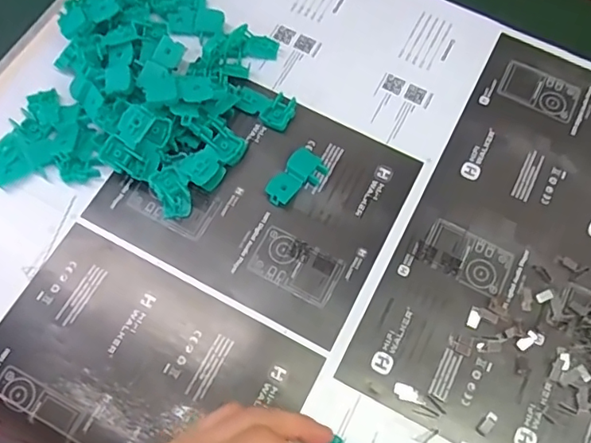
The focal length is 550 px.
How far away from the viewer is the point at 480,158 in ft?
1.248

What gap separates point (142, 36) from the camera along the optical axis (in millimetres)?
379

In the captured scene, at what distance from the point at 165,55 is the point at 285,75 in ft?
0.280

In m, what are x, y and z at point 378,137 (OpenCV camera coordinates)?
(0.058, -0.059, 0.384)

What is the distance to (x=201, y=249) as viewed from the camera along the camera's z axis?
1.146ft

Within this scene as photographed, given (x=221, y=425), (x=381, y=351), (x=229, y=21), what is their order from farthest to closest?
(x=229, y=21), (x=381, y=351), (x=221, y=425)

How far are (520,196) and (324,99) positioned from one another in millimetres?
151

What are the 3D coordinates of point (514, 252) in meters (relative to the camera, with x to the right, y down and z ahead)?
(0.143, 0.020, 0.356)

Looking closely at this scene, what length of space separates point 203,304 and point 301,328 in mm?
62

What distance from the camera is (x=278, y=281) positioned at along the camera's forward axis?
1.127 ft

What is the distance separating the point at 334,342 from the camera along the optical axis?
1.088ft

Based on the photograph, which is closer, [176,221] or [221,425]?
[221,425]

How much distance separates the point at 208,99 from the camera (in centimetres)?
36.2

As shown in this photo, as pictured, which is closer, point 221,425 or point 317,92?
point 221,425

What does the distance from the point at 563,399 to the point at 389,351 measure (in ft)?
0.347

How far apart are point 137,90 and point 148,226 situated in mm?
93

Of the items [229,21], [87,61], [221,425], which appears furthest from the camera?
[229,21]

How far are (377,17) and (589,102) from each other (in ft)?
0.552

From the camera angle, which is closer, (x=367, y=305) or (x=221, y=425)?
(x=221, y=425)

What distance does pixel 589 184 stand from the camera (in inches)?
14.80

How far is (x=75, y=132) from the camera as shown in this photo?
363 mm

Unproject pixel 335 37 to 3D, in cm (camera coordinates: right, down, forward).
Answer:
(3.0, -13.9, 41.4)

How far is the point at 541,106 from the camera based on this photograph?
398mm
